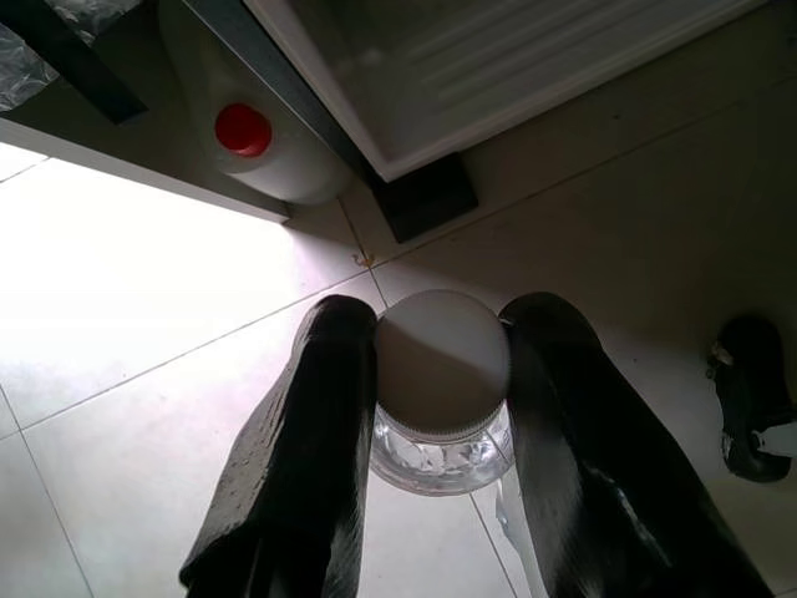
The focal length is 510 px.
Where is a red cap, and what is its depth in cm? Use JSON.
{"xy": [244, 128], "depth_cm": 41.6}
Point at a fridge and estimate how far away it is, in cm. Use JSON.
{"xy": [498, 64], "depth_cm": 51.9}
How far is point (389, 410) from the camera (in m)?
0.088
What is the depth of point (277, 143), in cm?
43.6
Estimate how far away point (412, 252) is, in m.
0.652
